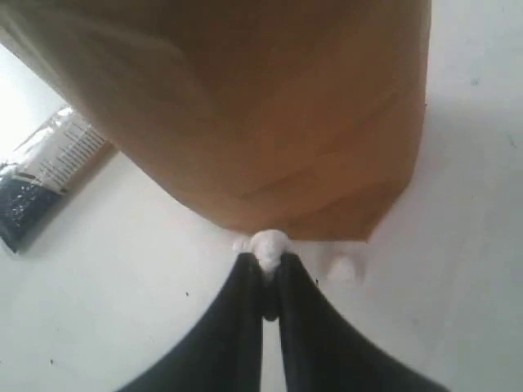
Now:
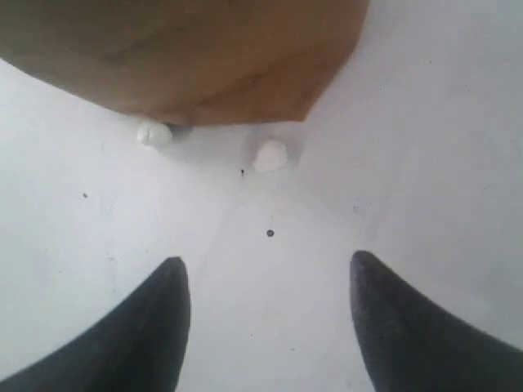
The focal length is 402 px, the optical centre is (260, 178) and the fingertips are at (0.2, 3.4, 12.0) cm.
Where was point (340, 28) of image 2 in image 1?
[398, 171]
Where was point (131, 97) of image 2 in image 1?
[239, 218]
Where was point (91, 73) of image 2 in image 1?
[225, 203]
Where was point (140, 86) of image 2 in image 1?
[253, 212]
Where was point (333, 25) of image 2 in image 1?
[393, 169]
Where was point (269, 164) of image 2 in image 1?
[341, 277]
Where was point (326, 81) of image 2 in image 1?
[385, 209]
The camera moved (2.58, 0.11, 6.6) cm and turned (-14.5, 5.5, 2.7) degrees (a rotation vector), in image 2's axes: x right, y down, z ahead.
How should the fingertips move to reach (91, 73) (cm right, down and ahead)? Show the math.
Match in image 1: (225, 203)
Lens distortion: small
With the camera's turn undone = (225, 203) rotated by (14.5, -5.5, -2.7) degrees = (183, 103)
Disparity in x = 183 - 91 = 92 px
Pixels from centre = 183 - 260 = -77 px
Depth = (focal length × move right - pixels from centre × move ahead) / disparity = (402 × 2.58 - (-77) × 6.6) / 92 = (1037.16 - (-508.2)) / 92 = 1545.36 / 92 = 16.8 cm
Right of the camera = (x - centre x) × depth / focal length = (91 - 260) × 16.8 / 402 = -7.1 cm
Down from the camera = (y - centre y) × depth / focal length = (73 - 178) × 16.8 / 402 = -4.4 cm
From the fingertips = (right, down, depth) - fingertips = (-7.1, -4.4, 16.8) - (0.2, 3.4, 12.0) = (-7.3, -7.8, 4.8) cm
Would the fingertips close on that exact spot? no
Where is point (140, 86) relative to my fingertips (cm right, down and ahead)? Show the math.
Match in image 1: (253, 212)
Lens distortion: small
With the camera's turn undone = (253, 212) rotated by (14.5, -5.5, -2.7) degrees = (213, 111)
Disparity in x = 213 - 140 = 73 px
Pixels from centre = 213 - 260 = -47 px
Depth = (focal length × move right - pixels from centre × move ahead) / disparity = (402 × 2.58 - (-47) × 6.6) / 73 = (1037.16 - (-310.2)) / 73 = 1347.36 / 73 = 18.5 cm
Right of the camera = (x - centre x) × depth / focal length = (140 - 260) × 18.5 / 402 = -5.5 cm
Down from the camera = (y - centre y) × depth / focal length = (86 - 178) × 18.5 / 402 = -4.2 cm
From the fingertips = (right, down, depth) - fingertips = (-5.5, -4.2, 18.5) - (0.2, 3.4, 12.0) = (-5.7, -7.6, 6.5) cm
Would the fingertips close on that exact spot? no
